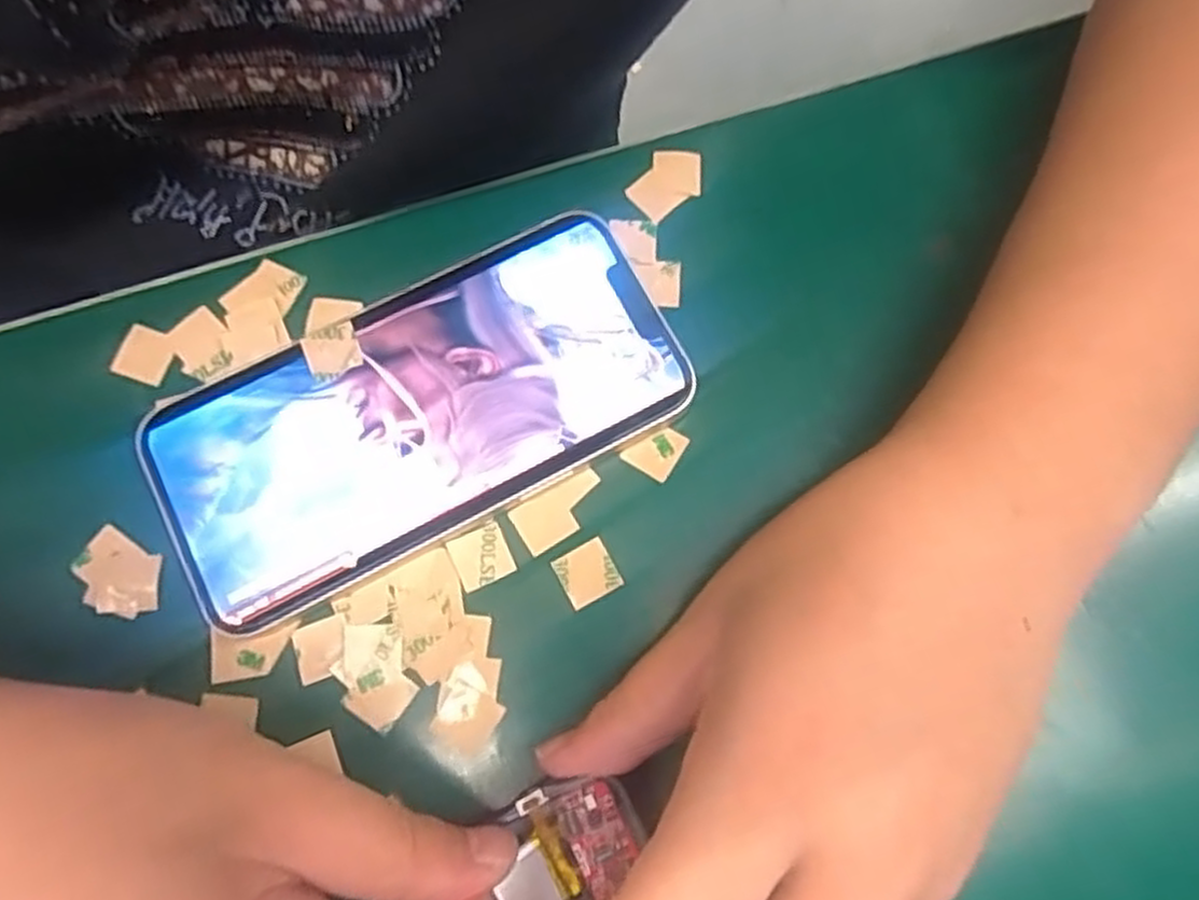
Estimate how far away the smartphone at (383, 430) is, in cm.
22.9
